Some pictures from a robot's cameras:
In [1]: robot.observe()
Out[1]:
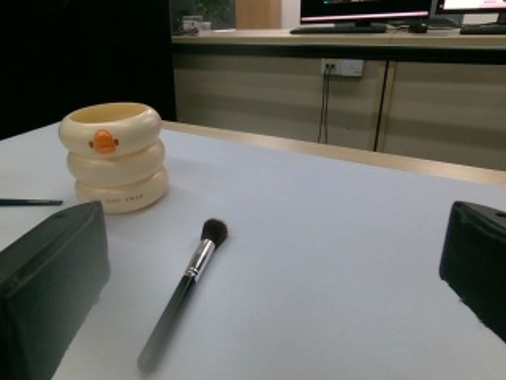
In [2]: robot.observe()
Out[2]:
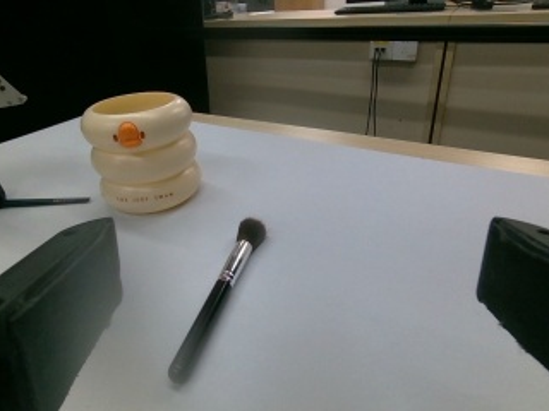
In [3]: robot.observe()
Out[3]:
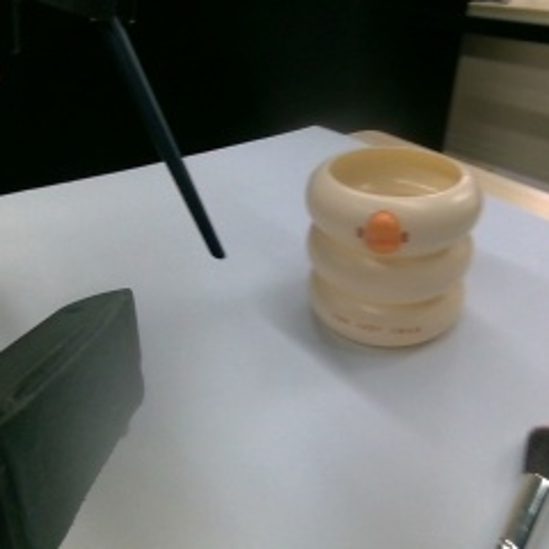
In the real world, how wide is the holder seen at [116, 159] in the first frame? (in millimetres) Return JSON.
{"value_mm": 98}
